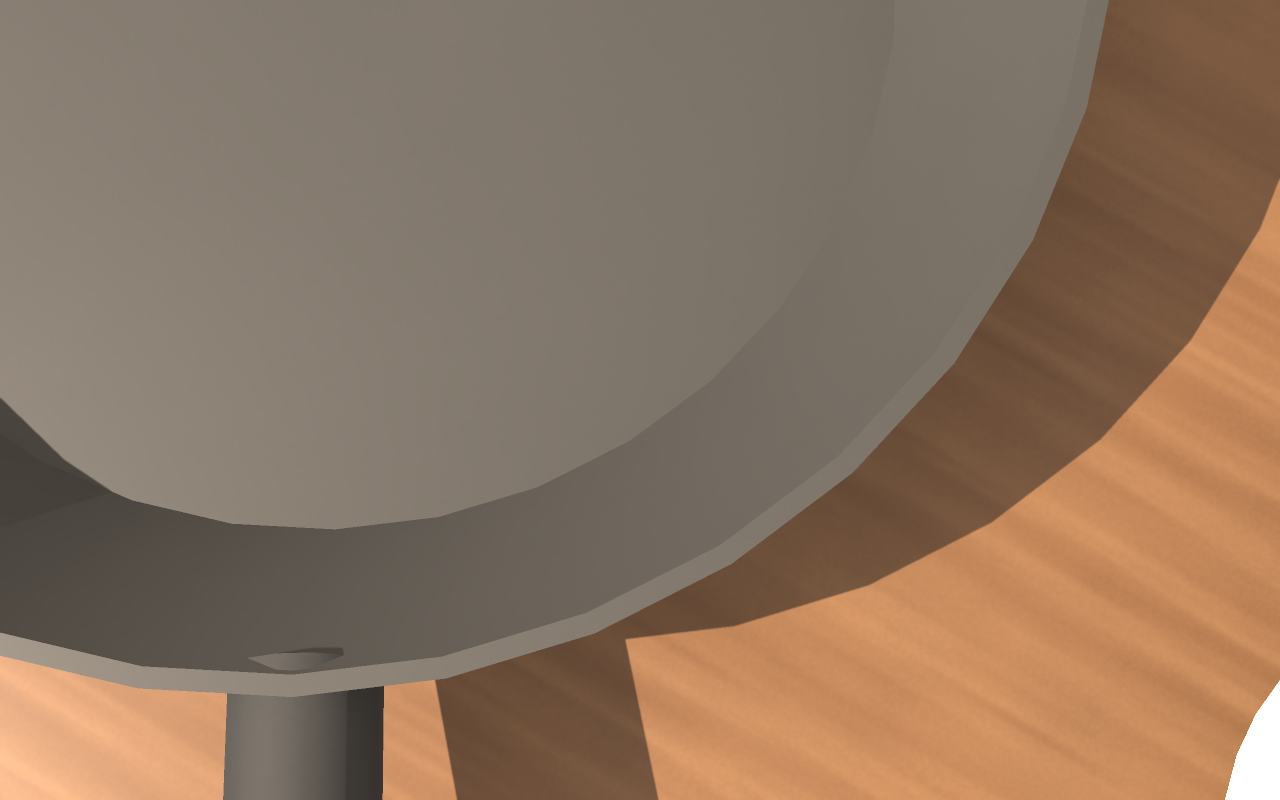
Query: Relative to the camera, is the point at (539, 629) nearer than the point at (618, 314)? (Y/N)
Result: Y
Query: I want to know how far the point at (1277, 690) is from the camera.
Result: 0.316 metres
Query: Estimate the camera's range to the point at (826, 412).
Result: 0.296 metres
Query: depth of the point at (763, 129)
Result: 0.336 metres
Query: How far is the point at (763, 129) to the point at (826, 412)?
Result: 0.061 metres
